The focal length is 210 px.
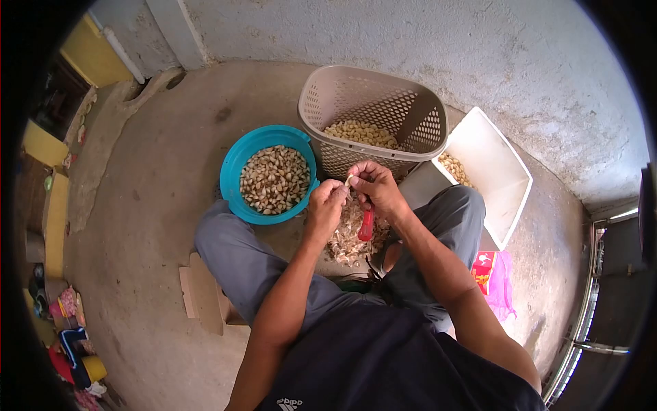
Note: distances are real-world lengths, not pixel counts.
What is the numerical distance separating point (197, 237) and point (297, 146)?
0.576 meters

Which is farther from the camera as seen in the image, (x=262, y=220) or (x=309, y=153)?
(x=309, y=153)

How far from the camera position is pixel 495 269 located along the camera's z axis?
2.146ft

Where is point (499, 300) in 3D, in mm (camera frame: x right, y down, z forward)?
(688, 357, 628)

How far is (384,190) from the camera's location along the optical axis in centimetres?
39.2

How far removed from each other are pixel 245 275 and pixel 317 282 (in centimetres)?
17.4

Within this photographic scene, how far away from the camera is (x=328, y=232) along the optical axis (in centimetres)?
38.5

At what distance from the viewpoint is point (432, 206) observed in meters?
0.506

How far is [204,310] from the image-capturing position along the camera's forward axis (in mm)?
816

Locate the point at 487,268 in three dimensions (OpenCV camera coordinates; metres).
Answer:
(0.571, 0.199, 0.622)

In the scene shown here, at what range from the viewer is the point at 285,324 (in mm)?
334

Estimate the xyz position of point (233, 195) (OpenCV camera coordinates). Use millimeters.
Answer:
(-401, -79, 744)

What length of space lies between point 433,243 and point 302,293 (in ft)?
0.905

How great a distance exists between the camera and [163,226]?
88.1cm

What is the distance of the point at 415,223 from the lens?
39.5 centimetres

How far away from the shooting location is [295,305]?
0.361 metres

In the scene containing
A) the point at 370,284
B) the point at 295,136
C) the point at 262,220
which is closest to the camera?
the point at 370,284

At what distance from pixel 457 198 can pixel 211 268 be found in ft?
1.882

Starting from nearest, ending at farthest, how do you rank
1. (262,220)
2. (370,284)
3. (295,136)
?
(370,284)
(262,220)
(295,136)

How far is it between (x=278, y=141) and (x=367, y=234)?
601mm

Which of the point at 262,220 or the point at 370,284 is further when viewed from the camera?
the point at 262,220

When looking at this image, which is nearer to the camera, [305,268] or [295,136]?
[305,268]

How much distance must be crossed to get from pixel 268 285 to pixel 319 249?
13.6 centimetres
